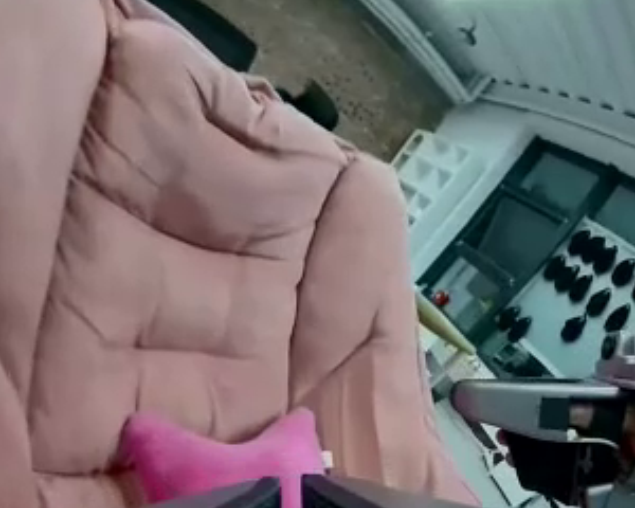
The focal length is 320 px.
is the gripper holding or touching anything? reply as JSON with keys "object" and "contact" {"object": "bright pink cushion", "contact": "at or right next to the gripper tips, grasp unclear"}
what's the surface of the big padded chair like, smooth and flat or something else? tufted, with seams and creases
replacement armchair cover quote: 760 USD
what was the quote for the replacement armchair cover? 760 USD
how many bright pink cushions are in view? There is one bright pink cushion.
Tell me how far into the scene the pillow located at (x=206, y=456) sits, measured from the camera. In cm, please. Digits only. 27.3
